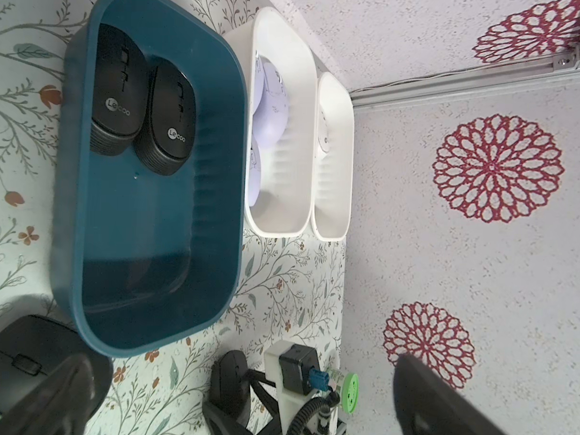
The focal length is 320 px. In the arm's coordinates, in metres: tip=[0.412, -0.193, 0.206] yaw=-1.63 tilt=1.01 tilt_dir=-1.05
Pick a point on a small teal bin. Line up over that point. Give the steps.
Small teal bin: pixel (146, 232)
Where the gripper would land: (8, 274)
Offset right in the picture ≈ 0.108 m
Offset up in the picture ≈ 0.017 m
Picture right, in the arm's axes = (cos(yaw), sin(yaw)) = (cos(-1.63), sin(-1.63)) = (-0.059, -0.998)
Picture up, in the arm's axes = (-sin(yaw), cos(yaw)) = (0.998, -0.059)
Move = offset right × picture right + offset up × picture up = 0.108 × (-0.059, -0.998) + 0.017 × (0.998, -0.059) = (0.011, -0.109) m
Target = tip + move = (0.412, -0.193) + (0.011, -0.109) = (0.423, -0.302) m
Length of the move = √(0.011² + (-0.109)²) = 0.110 m
Lined up before the move (within 0.02 m)? 0.110 ≥ 0.02, so no
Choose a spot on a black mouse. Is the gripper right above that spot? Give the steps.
Black mouse: pixel (121, 67)
Where the gripper would land: (8, 274)
Offset right in the picture ≈ 0.068 m
Offset up in the picture ≈ 0.145 m
Picture right, in the arm's axes = (cos(yaw), sin(yaw)) = (cos(-1.63), sin(-1.63)) = (-0.059, -0.998)
Picture up, in the arm's axes = (-sin(yaw), cos(yaw)) = (0.998, -0.059)
Move = offset right × picture right + offset up × picture up = 0.068 × (-0.059, -0.998) + 0.145 × (0.998, -0.059) = (0.141, -0.076) m
Target = tip + move = (0.412, -0.193) + (0.141, -0.076) = (0.553, -0.269) m
Length of the move = √(0.141² + (-0.076)²) = 0.160 m
Lined up (within 0.02 m)? 0.160 ≥ 0.02, so no
